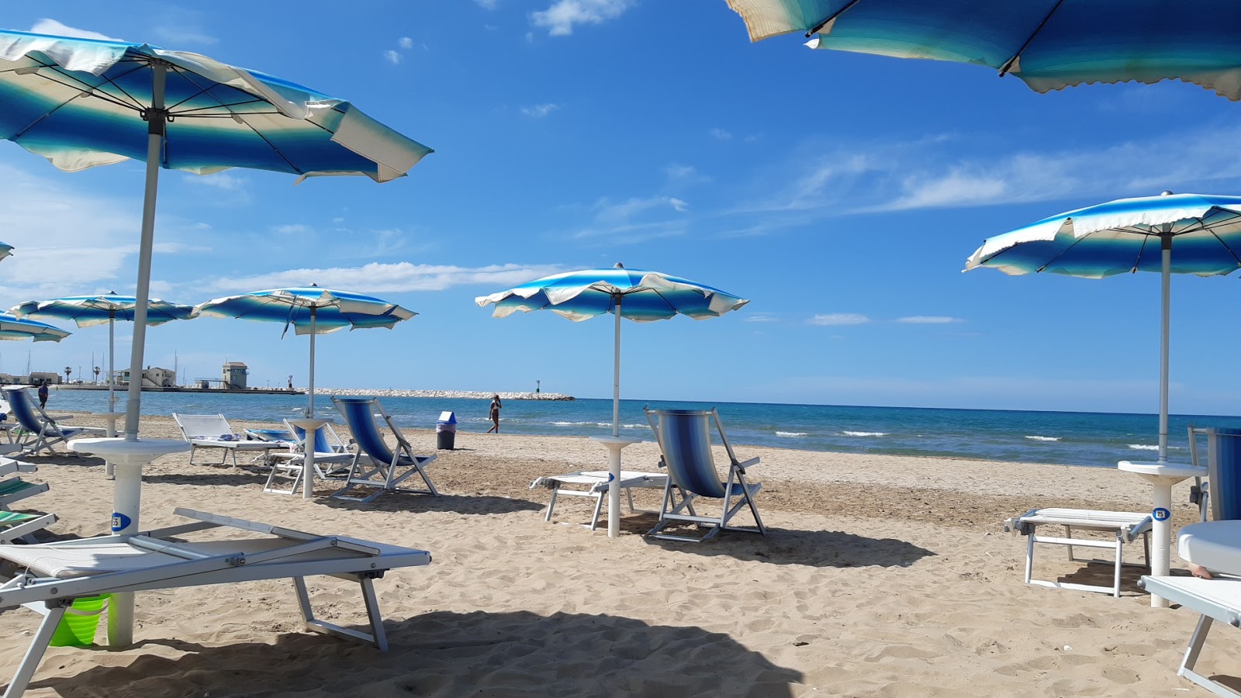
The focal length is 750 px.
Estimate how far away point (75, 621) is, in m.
2.869
